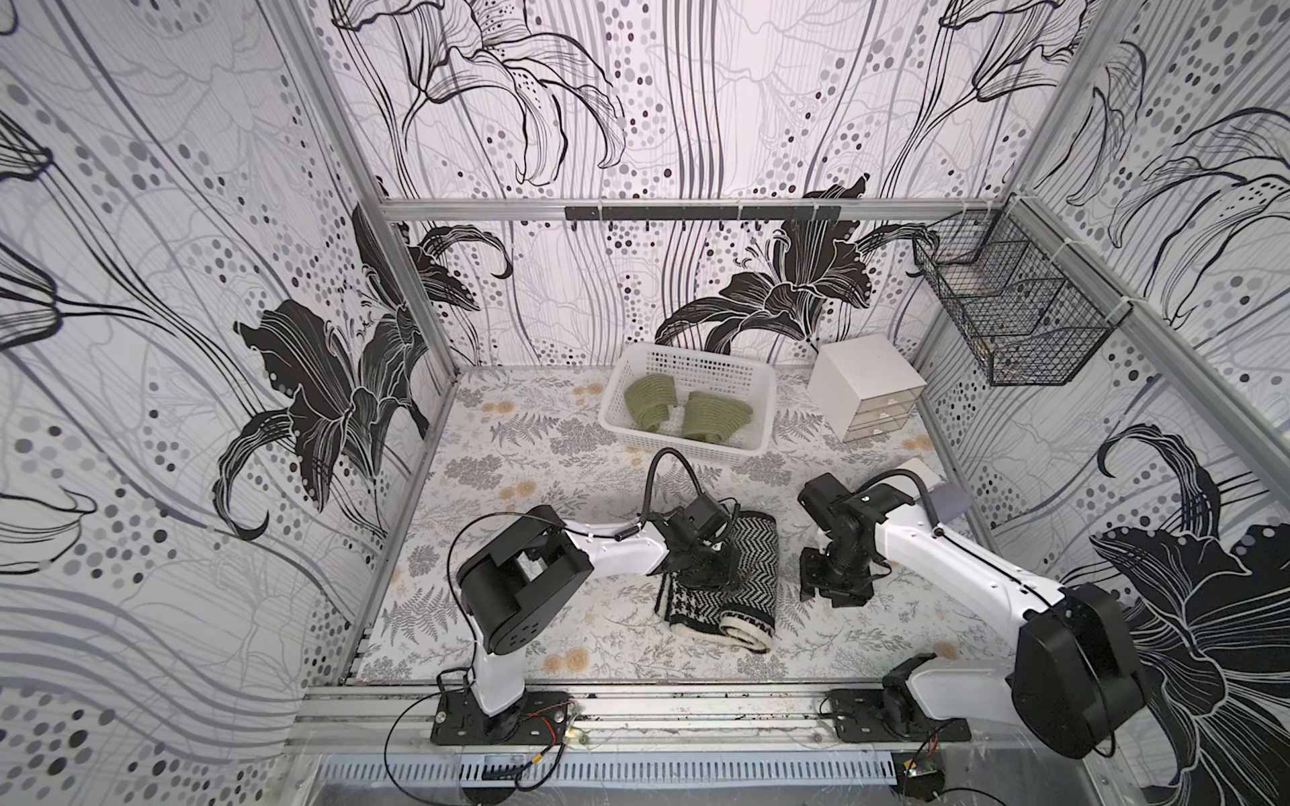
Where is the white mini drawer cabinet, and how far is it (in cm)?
(864, 387), 99.9 cm
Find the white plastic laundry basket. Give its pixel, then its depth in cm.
(725, 403), 105.3 cm
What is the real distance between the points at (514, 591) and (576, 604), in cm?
40.9
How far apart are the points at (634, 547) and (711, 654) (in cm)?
34.6
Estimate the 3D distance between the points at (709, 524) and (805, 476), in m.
0.381
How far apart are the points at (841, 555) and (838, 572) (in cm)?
3.4
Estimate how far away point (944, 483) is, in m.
1.020
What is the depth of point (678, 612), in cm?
80.4
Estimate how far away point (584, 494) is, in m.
1.010
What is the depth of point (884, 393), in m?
1.005
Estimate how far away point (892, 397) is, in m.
1.006
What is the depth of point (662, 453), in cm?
79.0
